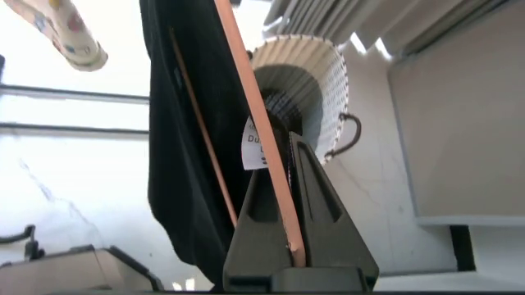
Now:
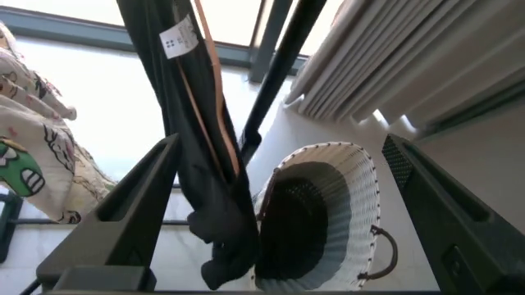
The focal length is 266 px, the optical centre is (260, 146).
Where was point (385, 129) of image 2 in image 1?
[362, 57]
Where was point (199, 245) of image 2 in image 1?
hidden
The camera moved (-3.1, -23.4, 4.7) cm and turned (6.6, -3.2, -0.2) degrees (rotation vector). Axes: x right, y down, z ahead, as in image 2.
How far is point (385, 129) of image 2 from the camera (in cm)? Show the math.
In image 1: (362, 57)
Lens distortion: small
With the camera's turn undone = (362, 57) rotated by (-6.6, 3.2, 0.2) degrees = (376, 89)
Disparity in y = 89 - 129 = -40 px
Pixels from centre = 89 - 146 = -57 px
Depth = (focal length · move down - pixels from centre · move ahead) / disparity = (266 · (-23.4) - (-57) · 4.7) / (-40) = (-6224.4 - (-267.9)) / (-40) = -5956.5 / (-40) = 148.9 cm
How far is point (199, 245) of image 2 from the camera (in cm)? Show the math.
In image 1: hidden, so can't triangulate
Estimated depth ≈ 109.3 cm
